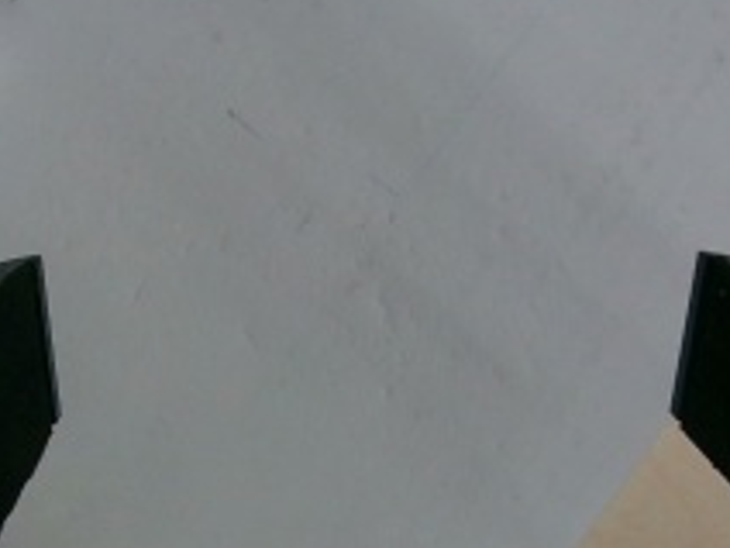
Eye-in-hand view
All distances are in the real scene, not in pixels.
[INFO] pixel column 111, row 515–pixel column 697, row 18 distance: 0.267 m.
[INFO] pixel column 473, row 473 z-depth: 0.262 m.
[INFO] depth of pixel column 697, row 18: 0.277 m.
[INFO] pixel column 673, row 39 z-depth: 0.275 m.
